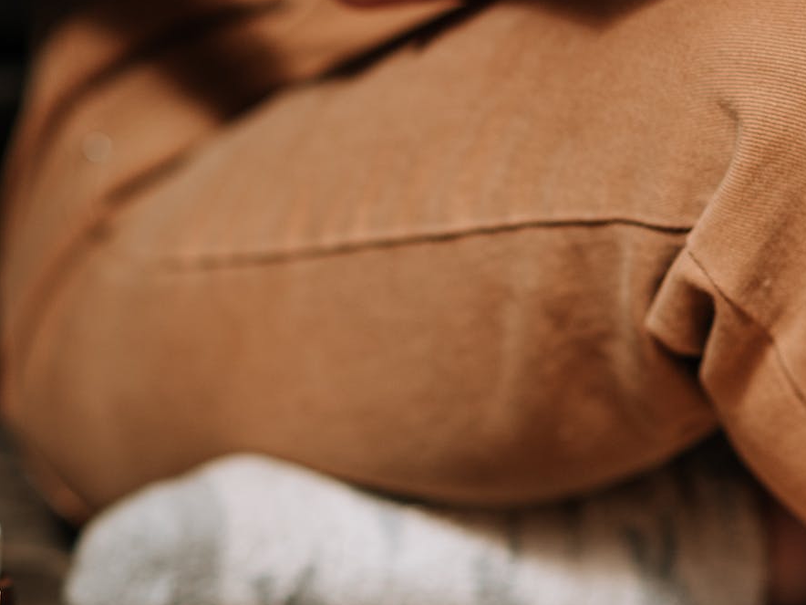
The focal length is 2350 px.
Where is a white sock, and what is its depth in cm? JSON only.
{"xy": [426, 555], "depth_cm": 80.5}
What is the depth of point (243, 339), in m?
0.815
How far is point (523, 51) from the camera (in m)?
0.735
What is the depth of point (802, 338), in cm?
66.6
